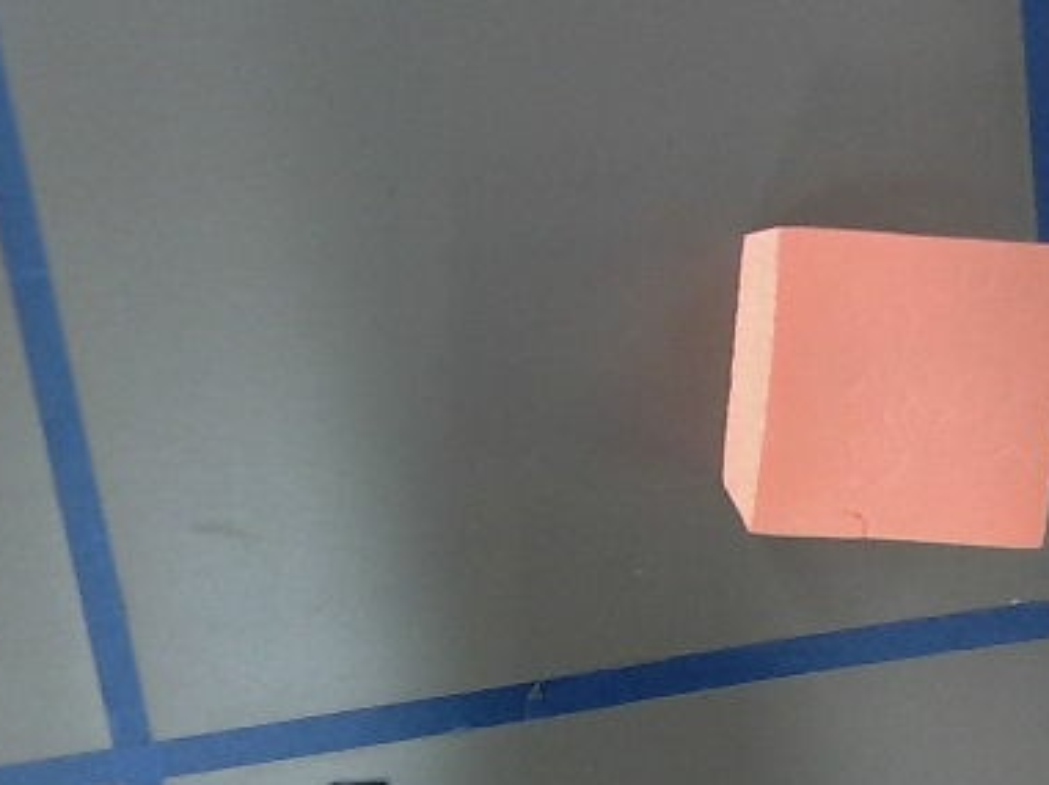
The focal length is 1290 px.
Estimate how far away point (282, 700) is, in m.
0.32
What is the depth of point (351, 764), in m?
0.33
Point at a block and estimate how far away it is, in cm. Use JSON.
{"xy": [898, 362], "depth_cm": 25.5}
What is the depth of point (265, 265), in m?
0.30
